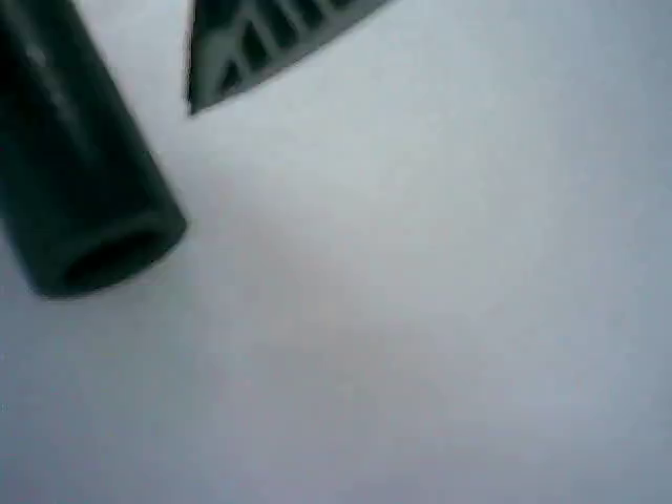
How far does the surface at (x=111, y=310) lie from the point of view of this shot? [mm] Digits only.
154
